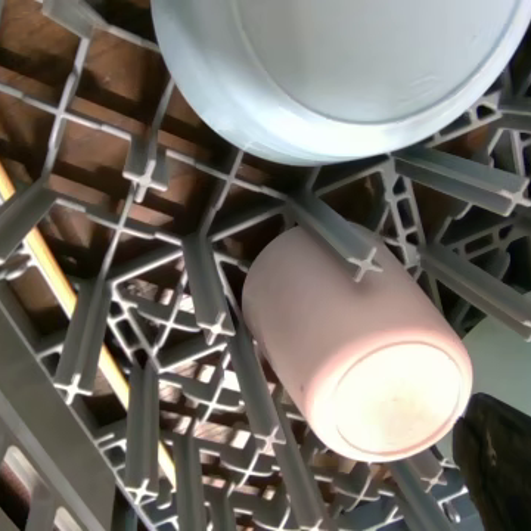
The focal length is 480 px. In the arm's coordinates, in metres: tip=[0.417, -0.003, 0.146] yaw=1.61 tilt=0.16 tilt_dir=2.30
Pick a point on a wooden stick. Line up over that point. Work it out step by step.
Wooden stick: at (61, 286)
Where the gripper would land: (181, 249)
Error right in the picture ~ -0.057 m
Error up in the picture ~ -0.020 m
Picture right, in the arm's axes = (cos(yaw), sin(yaw)) = (cos(1.61), sin(1.61)) = (-0.039, 0.999)
Picture up, in the arm's axes = (-sin(yaw), cos(yaw)) = (-0.999, -0.039)
Move = error right * picture right + error up * picture up = -0.057 * (-0.039, 0.999) + (-0.020) * (-0.999, -0.039) = (0.022, -0.056) m
Target = tip + move = (0.417, -0.003) + (0.022, -0.056) = (0.439, -0.059) m
Distance to move = sqrt(0.022**2 + (-0.056)**2) = 0.060 m
Lined up before moving (within 0.02 m)? 0.060 >= 0.02, so no
